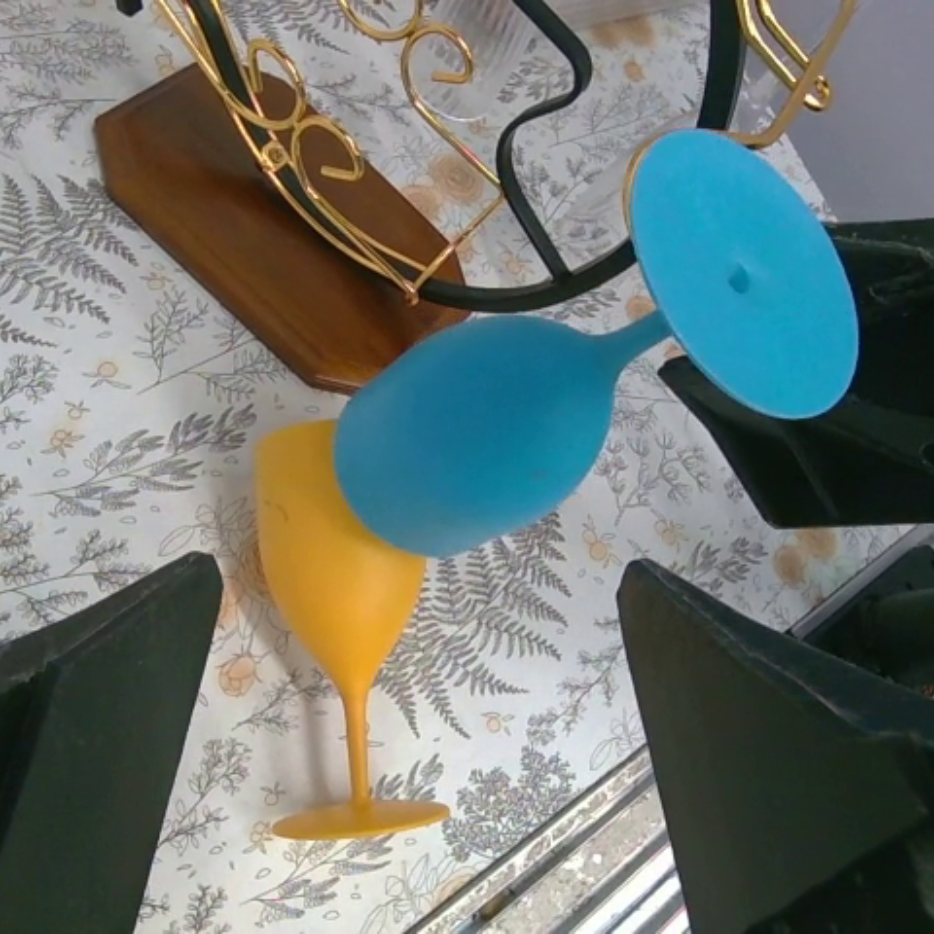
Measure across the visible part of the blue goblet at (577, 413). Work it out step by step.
True size ≈ 17.9 cm
Edges: (414, 552), (812, 216)
Size in pixels = √((812 - 414)² + (552 - 216)²) = 521 px
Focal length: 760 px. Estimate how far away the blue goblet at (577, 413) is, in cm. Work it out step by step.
Distance = focal length × true size / size in pixels = 760 × 17.9 / 521 = 26.1 cm
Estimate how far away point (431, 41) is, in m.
0.534
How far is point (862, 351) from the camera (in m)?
0.251
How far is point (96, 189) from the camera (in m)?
0.396
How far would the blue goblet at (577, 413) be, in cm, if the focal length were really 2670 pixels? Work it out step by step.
Distance = focal length × true size / size in pixels = 2670 × 17.9 / 521 = 91.7 cm
